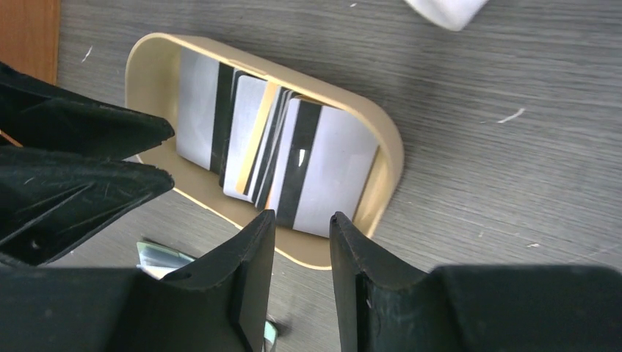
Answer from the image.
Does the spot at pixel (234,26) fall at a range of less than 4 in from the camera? no
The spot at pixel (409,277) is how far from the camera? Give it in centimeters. 7.2 cm
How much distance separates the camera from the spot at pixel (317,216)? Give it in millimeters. 204 mm
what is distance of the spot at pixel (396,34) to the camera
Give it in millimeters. 172 mm
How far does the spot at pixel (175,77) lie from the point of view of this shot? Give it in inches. 9.1 in
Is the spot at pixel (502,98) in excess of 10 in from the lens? no
